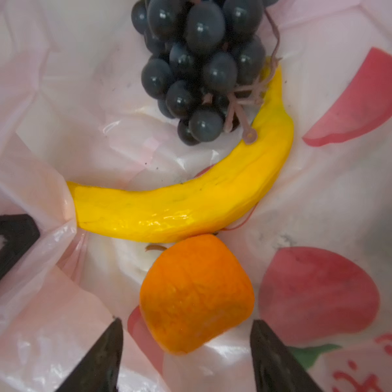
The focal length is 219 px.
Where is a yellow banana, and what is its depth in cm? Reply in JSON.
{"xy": [186, 209], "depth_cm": 11.3}
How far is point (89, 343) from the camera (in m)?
0.117
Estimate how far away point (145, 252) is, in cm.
14.9
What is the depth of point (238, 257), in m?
0.133
